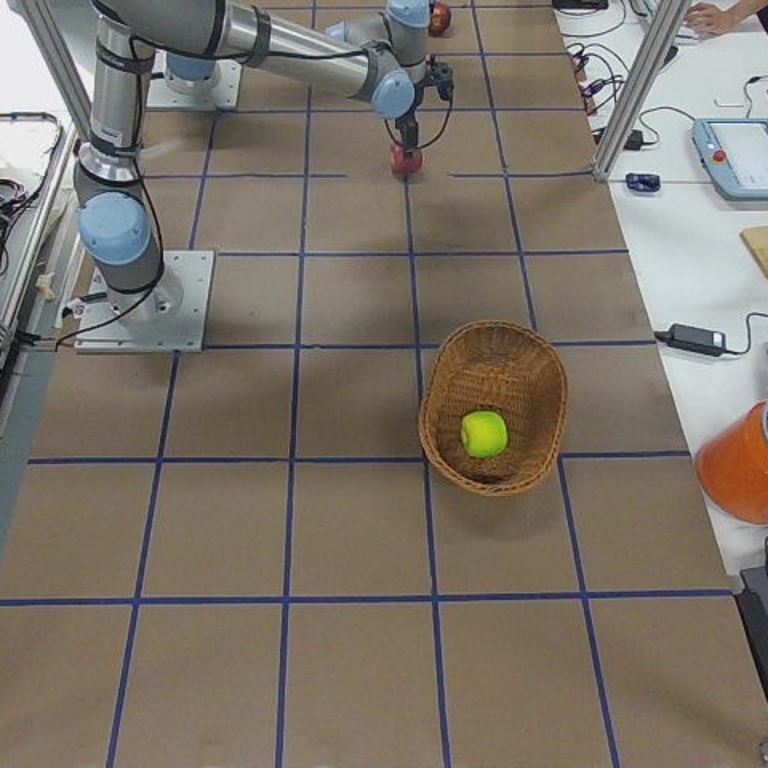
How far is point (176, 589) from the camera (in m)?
0.955
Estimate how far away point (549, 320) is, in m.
1.209
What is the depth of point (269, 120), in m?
1.516
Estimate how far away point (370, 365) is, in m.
1.159
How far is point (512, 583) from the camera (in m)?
0.953
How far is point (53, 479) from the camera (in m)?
1.044
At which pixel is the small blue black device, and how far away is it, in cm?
(634, 181), 149.4 cm
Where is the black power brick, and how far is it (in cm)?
(687, 338), 125.5 cm
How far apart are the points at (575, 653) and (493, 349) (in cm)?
54.3
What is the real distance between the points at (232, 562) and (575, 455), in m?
0.629
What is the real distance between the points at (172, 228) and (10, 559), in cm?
75.5
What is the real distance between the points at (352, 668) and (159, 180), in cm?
114.8
